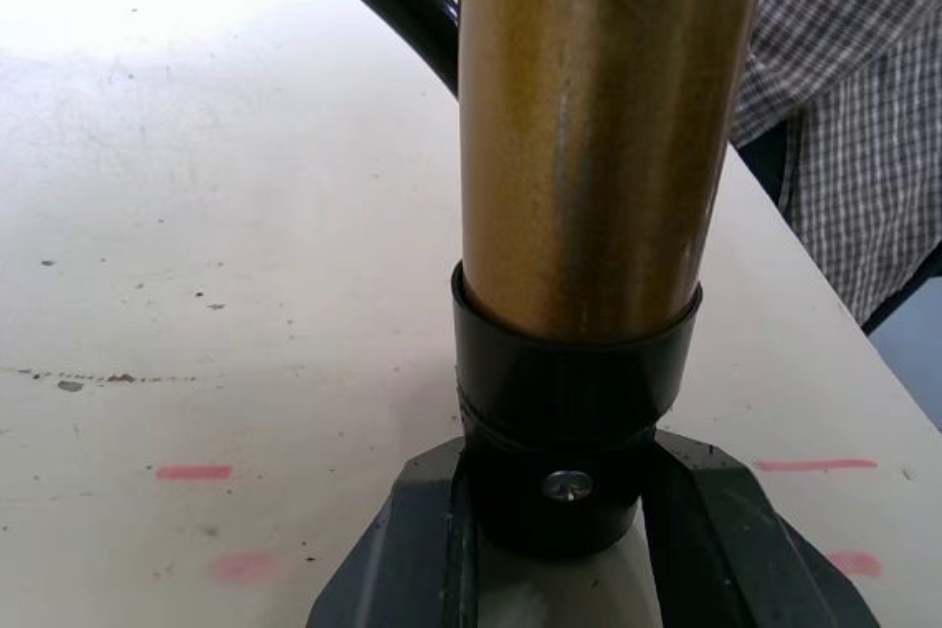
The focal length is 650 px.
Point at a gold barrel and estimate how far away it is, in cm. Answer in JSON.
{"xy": [599, 93], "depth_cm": 5.7}
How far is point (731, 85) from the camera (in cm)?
6.0
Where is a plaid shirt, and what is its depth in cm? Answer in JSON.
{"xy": [896, 88], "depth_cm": 55.0}
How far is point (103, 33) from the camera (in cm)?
22.4
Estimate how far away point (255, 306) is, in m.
0.136
